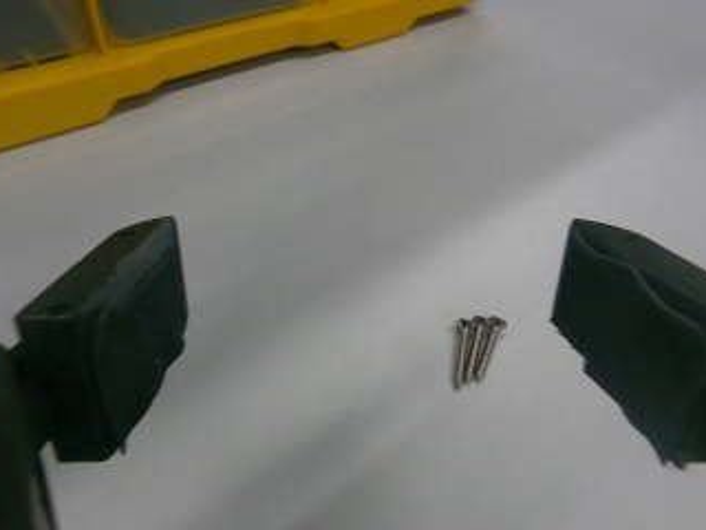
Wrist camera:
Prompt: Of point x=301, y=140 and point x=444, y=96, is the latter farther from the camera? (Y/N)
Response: Y

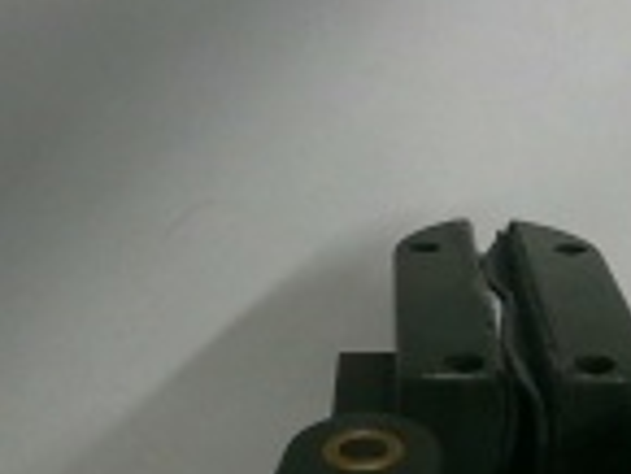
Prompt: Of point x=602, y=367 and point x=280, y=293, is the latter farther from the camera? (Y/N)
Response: Y

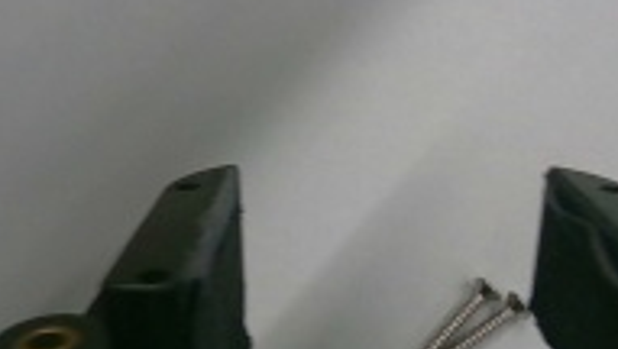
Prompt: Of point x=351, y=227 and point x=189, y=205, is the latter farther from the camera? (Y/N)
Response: N

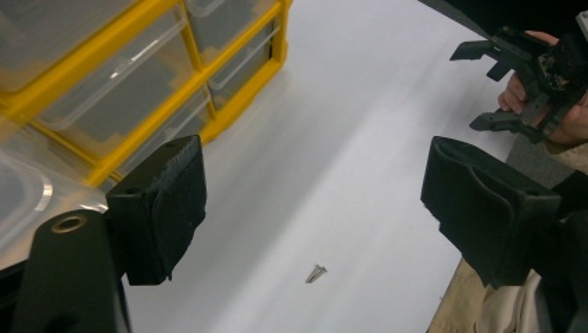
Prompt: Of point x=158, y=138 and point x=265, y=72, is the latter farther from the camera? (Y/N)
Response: Y

